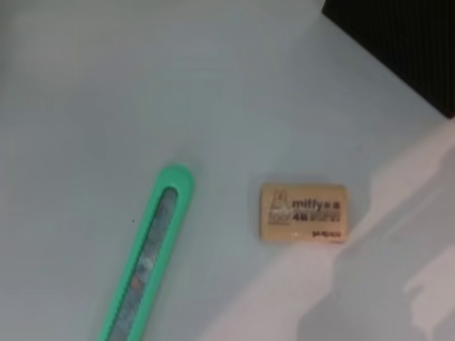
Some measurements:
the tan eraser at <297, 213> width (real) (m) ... 0.021
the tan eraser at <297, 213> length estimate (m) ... 0.032
